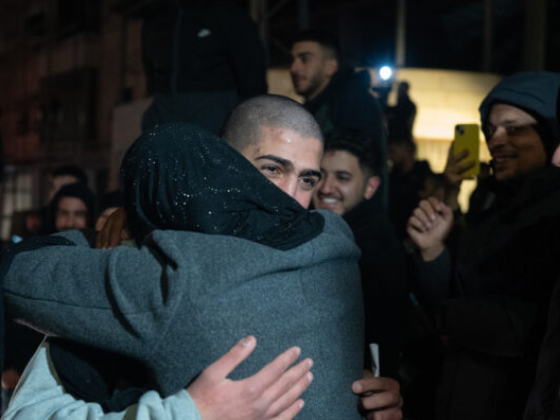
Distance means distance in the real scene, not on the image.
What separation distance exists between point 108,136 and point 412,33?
341 inches

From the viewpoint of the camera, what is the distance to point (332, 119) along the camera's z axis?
4731 mm

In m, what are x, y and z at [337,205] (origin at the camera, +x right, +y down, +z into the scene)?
(0.29, -0.02, 4.11)

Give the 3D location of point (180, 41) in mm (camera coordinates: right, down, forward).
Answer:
(-546, -925, 4475)

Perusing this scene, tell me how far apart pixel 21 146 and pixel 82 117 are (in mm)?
5242

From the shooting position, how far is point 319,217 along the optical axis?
6.56ft

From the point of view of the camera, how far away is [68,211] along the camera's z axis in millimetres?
5984

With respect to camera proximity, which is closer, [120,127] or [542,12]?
[542,12]

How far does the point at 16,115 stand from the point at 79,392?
2829 cm

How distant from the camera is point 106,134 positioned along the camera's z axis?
883 inches

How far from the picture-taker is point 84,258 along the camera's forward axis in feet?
5.97

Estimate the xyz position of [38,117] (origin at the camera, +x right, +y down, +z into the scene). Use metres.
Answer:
(-7.94, -3.06, 26.94)

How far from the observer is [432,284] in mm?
3093

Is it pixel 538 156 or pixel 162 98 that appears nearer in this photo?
pixel 538 156

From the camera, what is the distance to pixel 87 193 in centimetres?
616

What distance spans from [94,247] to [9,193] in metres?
28.3

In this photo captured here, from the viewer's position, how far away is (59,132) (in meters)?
25.3

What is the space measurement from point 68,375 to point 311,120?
4.28 ft

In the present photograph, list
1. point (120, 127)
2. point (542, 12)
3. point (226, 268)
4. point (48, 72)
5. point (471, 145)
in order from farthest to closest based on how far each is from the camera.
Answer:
1. point (48, 72)
2. point (120, 127)
3. point (542, 12)
4. point (471, 145)
5. point (226, 268)

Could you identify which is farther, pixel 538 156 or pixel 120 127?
pixel 120 127

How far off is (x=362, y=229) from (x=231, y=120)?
1.09 meters

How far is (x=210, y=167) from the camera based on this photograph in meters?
1.84

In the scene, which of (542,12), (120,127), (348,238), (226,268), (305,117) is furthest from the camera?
(120,127)
